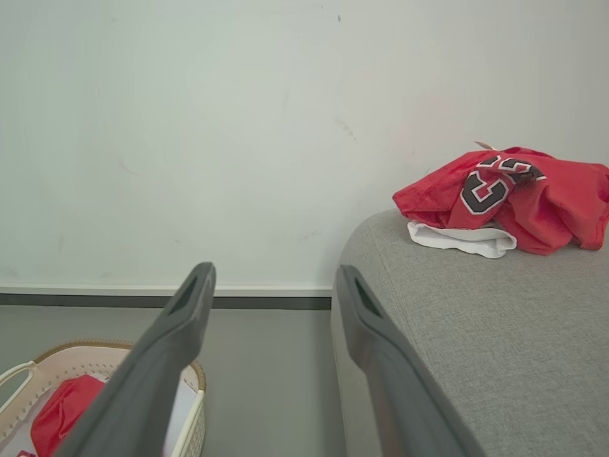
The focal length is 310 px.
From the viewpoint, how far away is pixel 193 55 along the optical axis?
51.2 cm

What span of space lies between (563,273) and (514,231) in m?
0.059

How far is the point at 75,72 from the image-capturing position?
51.1cm

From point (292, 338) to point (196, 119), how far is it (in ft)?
1.642

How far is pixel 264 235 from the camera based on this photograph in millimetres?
673

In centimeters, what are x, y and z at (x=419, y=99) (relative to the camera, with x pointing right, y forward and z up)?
(19.6, 55.8, 22.0)

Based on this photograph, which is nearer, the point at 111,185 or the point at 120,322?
the point at 111,185

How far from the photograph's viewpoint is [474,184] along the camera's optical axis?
1.107 ft

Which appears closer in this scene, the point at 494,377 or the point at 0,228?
the point at 494,377

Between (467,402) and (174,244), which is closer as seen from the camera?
(467,402)

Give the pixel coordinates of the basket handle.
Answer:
(1, 386)

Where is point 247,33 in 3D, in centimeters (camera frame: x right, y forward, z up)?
(-9.2, 50.2, 31.0)

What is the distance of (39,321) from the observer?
697 mm

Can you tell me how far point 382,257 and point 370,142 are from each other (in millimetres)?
273

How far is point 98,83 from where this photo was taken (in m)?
0.522

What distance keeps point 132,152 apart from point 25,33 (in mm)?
249

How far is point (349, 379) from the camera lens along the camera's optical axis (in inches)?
14.71

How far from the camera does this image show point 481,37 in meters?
0.516
